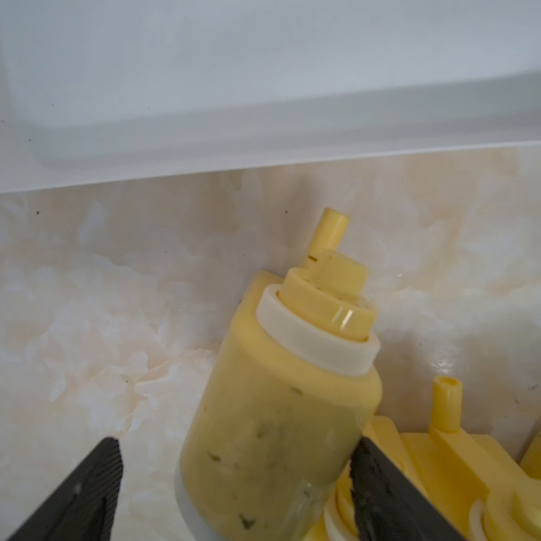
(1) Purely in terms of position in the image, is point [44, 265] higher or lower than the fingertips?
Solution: higher
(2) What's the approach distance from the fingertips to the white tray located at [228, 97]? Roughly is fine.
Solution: 9cm
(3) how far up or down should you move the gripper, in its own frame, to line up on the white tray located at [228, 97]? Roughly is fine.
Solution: up 9cm
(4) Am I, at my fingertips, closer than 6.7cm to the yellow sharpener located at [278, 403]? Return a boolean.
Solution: true
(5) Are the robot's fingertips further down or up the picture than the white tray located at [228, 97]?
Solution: down
